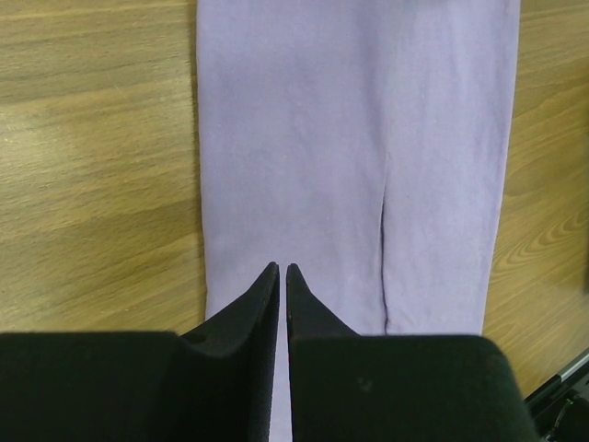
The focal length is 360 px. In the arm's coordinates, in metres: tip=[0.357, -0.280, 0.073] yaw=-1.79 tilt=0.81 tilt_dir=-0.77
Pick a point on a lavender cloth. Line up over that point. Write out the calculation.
Lavender cloth: at (354, 117)
Going straight down, the gripper lands at: (238, 242)
Offset right in the image ≈ 0.071 m
Offset up in the image ≈ 0.067 m
Image right, in the arm's axes = (cos(yaw), sin(yaw)) = (cos(-1.79), sin(-1.79)) = (-0.217, -0.976)
Image up, in the arm's axes = (-sin(yaw), cos(yaw)) = (0.976, -0.217)
Move = offset right × image right + offset up × image up = 0.071 × (-0.217, -0.976) + 0.067 × (0.976, -0.217) = (0.050, -0.084) m
New position = tip + move = (0.357, -0.280) + (0.050, -0.084) = (0.407, -0.364) m
Length of the move = √(0.050² + (-0.084)²) = 0.098 m
Lined up before the move (within 0.02 m)? 0.098 ≥ 0.02, so no
